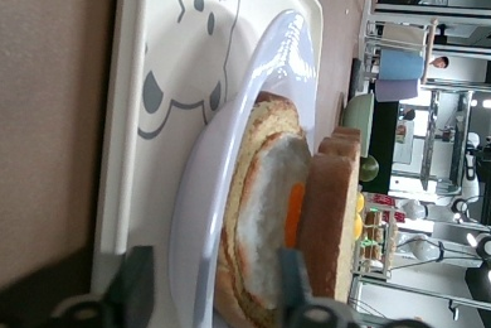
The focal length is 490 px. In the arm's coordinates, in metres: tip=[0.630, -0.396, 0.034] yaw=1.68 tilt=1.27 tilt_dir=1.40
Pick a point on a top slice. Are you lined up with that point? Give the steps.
Top slice: at (330, 216)
Going straight down, the gripper lands at: (213, 291)
Gap right in the picture ≈ 0.056 m
Gap up in the picture ≈ 0.000 m
Picture right, in the arm's axes = (cos(yaw), sin(yaw)) = (cos(1.68), sin(1.68)) = (-0.109, 0.994)
Picture up, in the arm's axes = (-sin(yaw), cos(yaw)) = (-0.994, -0.109)
Move = gap right · picture right + gap up · picture up = 0.056 · (-0.109, 0.994) + 0.000 · (-0.994, -0.109) = (-0.006, 0.056) m
Goal = tip + move = (0.630, -0.396) + (-0.006, 0.056) = (0.624, -0.340) m
Distance to move = √((-0.006)² + 0.056²) = 0.056 m
Lined up (within 0.02 m)? 0.056 ≥ 0.02, so no
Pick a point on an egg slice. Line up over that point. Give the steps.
Egg slice: at (261, 216)
Going straight down, the gripper lands at: (213, 291)
Gap right in the picture ≈ 0.057 m
Gap up in the picture ≈ -0.006 m (measured parallel to the ground, though from here the point appears above the landing spot)
Picture right, in the arm's axes = (cos(yaw), sin(yaw)) = (cos(1.68), sin(1.68)) = (-0.109, 0.994)
Picture up, in the arm's axes = (-sin(yaw), cos(yaw)) = (-0.994, -0.109)
Move = gap right · picture right + gap up · picture up = 0.057 · (-0.109, 0.994) + (-0.006) · (-0.994, -0.109) = (0.000, 0.057) m
Goal = tip + move = (0.630, -0.396) + (0.000, 0.057) = (0.630, -0.339) m
Distance to move = √(0.000² + 0.057²) = 0.057 m
Already lined up (within 0.02 m)? 0.057 ≥ 0.02, so no
